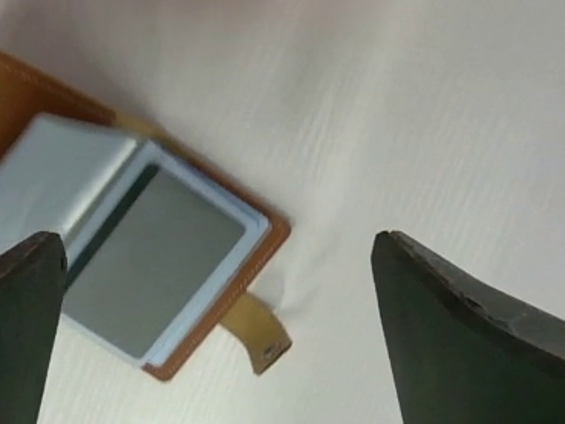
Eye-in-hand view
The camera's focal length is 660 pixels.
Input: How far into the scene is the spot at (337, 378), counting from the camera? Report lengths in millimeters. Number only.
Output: 340
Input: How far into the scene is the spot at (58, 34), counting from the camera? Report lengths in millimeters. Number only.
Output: 272
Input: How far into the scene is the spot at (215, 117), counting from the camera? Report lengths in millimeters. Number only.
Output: 290
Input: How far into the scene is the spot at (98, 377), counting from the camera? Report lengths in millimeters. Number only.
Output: 330
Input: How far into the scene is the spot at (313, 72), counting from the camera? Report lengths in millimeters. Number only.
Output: 287
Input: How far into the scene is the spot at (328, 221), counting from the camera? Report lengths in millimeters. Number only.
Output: 311
